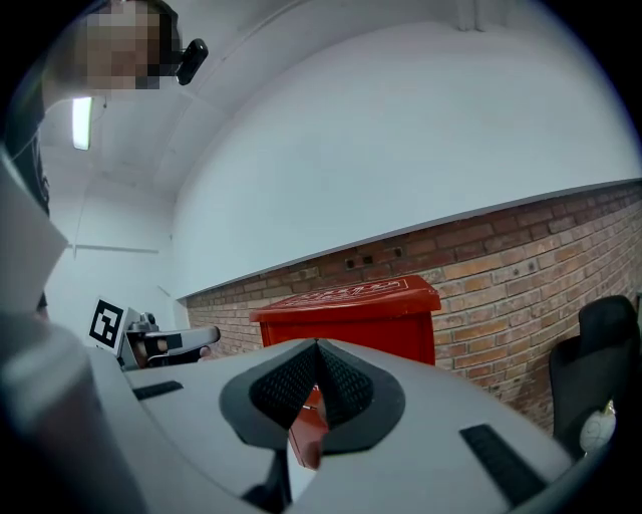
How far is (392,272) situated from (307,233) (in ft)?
1.188

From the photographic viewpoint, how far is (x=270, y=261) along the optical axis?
0.679 m

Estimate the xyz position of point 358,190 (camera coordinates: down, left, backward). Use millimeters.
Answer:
(-237, -131, -497)

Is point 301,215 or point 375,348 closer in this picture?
point 375,348

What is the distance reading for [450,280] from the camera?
0.439m

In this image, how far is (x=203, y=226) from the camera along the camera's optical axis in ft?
3.679

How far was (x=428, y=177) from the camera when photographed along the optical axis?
1.266ft

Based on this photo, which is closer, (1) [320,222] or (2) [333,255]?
(1) [320,222]

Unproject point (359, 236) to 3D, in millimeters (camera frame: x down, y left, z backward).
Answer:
(-71, -127, -488)

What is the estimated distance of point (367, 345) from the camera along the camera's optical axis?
0.637ft

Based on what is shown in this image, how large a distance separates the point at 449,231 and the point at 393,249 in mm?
220

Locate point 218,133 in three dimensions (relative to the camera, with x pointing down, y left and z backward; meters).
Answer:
(-1.476, 1.215, -1.277)

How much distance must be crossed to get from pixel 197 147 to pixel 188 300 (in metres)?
2.045

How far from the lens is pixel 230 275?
2.775 ft

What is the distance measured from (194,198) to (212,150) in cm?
58.6

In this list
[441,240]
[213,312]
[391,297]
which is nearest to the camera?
[391,297]

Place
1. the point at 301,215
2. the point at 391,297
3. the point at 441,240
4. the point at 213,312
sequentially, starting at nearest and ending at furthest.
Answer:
the point at 391,297
the point at 441,240
the point at 301,215
the point at 213,312

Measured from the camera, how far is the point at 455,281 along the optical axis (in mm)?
430

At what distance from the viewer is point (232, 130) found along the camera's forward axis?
108.4cm

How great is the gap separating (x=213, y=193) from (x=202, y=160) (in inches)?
37.76

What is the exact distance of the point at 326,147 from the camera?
571mm

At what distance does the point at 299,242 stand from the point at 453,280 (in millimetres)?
601
